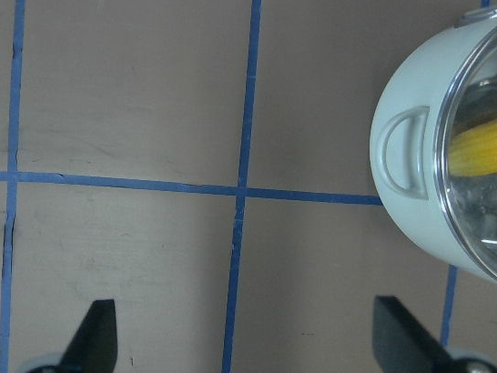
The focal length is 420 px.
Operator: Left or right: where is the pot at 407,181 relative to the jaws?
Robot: Aligning the TCP with the pot at 407,181 requires a shift to the right.
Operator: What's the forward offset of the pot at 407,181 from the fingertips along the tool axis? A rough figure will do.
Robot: In the pointing direction, the distance still to close between the jaws and the pot at 407,181 is 7 in.
